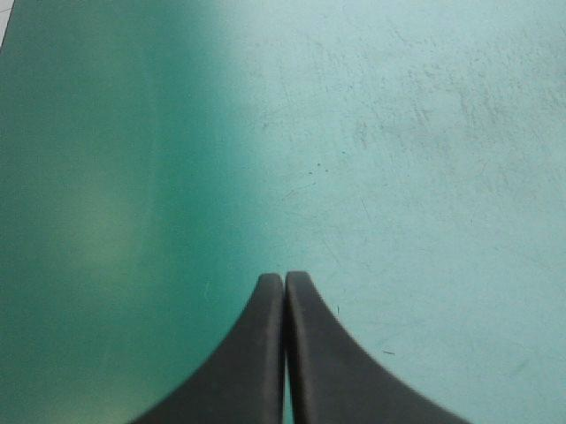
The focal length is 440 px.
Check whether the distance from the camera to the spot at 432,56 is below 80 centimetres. yes
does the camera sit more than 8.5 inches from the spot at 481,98 yes
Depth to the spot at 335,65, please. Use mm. 515 millimetres
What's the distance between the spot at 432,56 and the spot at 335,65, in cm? 11.2 centimetres
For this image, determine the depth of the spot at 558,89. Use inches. 18.8 inches
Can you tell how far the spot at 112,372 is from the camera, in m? 0.351 metres
